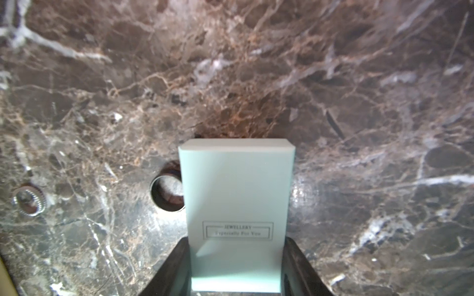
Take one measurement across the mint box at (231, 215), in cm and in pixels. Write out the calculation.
Real size ≈ 4.9 cm
Edges: (186, 215), (287, 215)
Size in pixels = 287 − 186 = 101 px
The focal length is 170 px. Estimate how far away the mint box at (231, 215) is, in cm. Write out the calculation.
Depth = focal length × real size / size in pixels = 170 × 4.9 / 101 = 8.2 cm
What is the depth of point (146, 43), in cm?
8.1
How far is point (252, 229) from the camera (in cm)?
8.3
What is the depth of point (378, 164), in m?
0.088
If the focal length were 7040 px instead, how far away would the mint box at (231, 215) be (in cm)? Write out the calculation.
Depth = focal length × real size / size in pixels = 7040 × 4.9 / 101 = 341.5 cm
